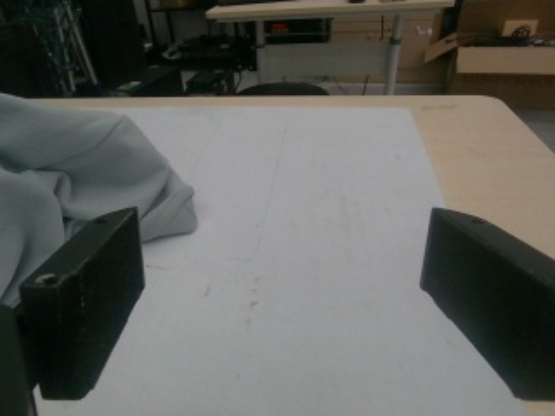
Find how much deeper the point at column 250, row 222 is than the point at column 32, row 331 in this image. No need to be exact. Looks like 198mm.
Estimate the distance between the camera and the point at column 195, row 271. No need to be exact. About 222mm.
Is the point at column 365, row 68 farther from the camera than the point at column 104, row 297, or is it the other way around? Farther: the point at column 365, row 68
